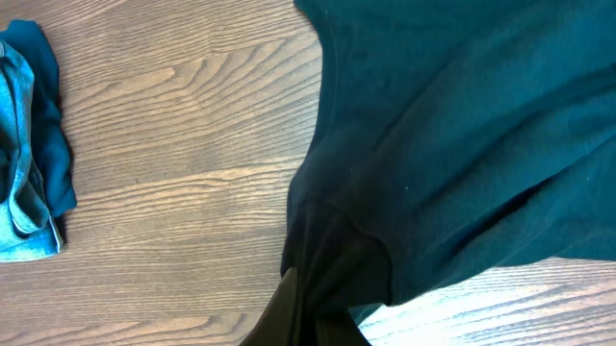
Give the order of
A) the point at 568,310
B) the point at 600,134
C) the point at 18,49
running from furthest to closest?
the point at 18,49 → the point at 568,310 → the point at 600,134

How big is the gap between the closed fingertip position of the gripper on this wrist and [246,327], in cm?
29.4

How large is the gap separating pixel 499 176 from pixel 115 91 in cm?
40.9

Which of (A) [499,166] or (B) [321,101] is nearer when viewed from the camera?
(A) [499,166]

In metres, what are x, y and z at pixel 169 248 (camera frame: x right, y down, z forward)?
(-0.160, 0.086, 0.358)

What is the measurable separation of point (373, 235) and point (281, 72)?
0.188 m

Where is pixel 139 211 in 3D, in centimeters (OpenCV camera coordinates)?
(-19.8, 4.5, 36.2)

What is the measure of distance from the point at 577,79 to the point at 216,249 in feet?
1.237

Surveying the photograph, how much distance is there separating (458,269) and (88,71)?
45.3cm

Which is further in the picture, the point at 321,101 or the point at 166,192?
the point at 166,192

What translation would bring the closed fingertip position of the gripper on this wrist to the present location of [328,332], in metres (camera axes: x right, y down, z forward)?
(0.005, -0.004, -0.037)

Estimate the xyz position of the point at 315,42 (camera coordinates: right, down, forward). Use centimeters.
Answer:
(0.6, -13.3, 31.7)

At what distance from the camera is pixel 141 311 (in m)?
0.369

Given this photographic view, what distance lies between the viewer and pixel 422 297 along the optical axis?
1.020ft

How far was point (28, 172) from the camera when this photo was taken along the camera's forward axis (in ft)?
1.044

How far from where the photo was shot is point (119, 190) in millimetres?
365

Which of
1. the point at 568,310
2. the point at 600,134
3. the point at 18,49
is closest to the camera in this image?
the point at 600,134

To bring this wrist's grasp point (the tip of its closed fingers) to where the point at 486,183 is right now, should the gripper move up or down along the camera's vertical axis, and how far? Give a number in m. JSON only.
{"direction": "up", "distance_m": 0.026}

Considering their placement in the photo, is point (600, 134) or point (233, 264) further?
point (233, 264)

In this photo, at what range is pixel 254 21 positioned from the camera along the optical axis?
32.7 cm

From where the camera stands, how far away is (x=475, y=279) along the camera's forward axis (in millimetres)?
301

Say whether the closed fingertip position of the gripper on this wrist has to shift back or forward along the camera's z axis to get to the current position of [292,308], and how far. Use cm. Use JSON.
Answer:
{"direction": "back", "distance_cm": 2.8}

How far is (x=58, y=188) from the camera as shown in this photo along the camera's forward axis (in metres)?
0.355

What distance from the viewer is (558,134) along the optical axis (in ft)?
0.838

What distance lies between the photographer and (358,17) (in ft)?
0.992

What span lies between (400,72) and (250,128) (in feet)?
0.527

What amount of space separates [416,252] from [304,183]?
0.119 meters
